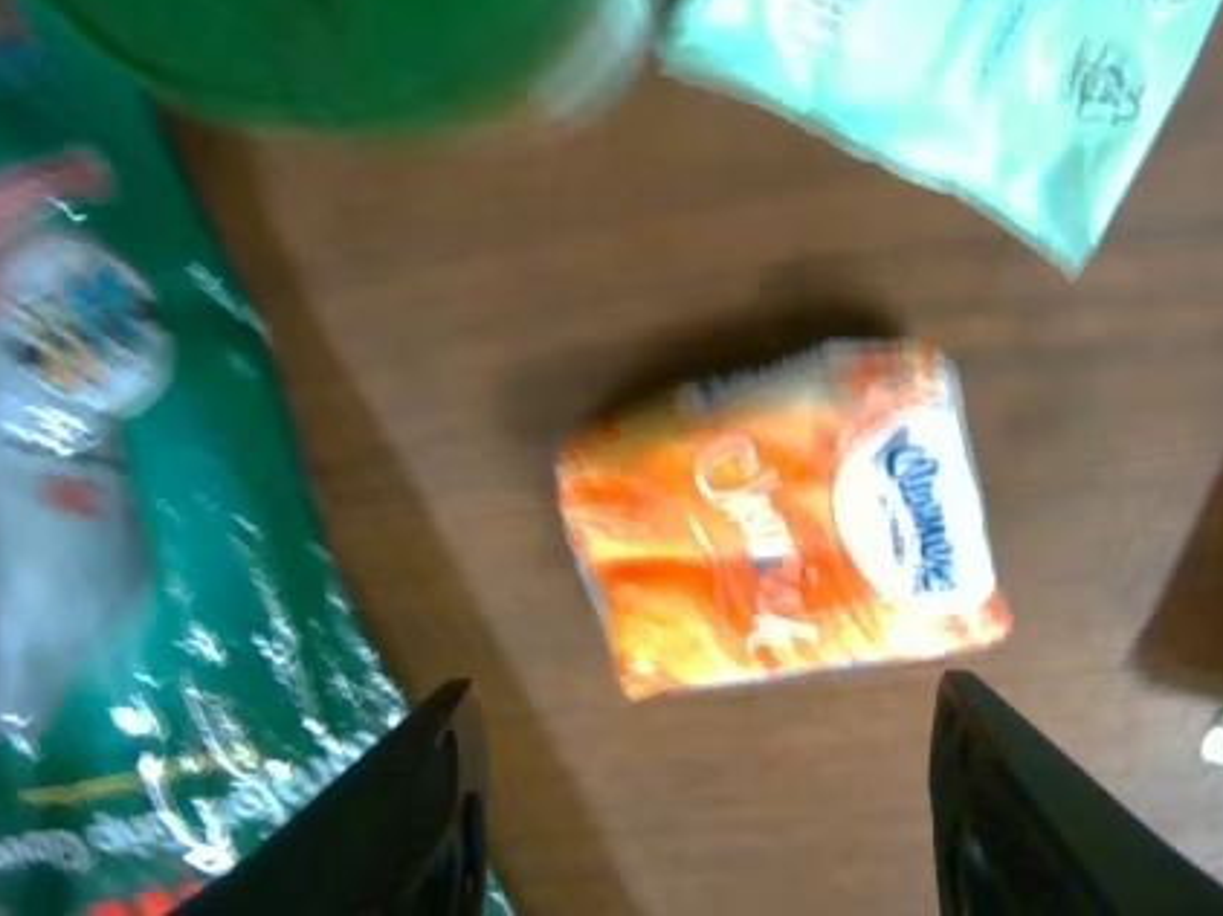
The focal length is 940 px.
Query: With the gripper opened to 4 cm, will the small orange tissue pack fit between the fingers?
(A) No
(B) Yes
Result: A
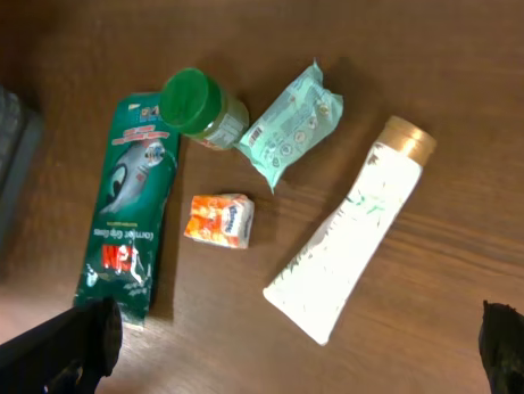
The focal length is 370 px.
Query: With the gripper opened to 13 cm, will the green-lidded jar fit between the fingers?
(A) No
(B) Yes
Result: B
